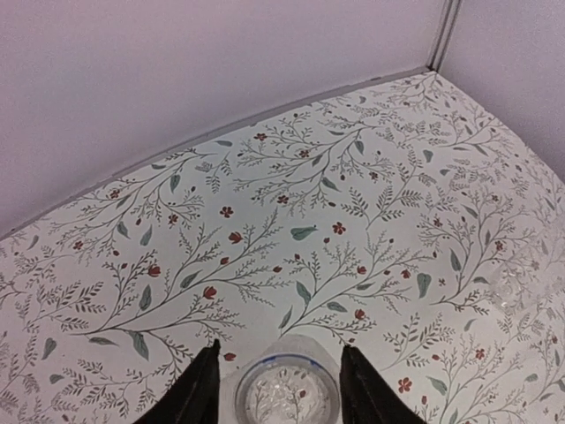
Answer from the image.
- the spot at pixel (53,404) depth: 225 mm
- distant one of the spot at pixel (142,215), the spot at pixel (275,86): the spot at pixel (275,86)
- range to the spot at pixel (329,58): 499 mm
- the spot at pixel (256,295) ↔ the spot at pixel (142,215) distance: 189 mm
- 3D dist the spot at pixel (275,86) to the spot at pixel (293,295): 346 mm
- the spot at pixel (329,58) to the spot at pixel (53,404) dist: 666 mm
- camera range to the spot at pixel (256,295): 317 mm
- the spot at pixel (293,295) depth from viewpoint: 318 mm
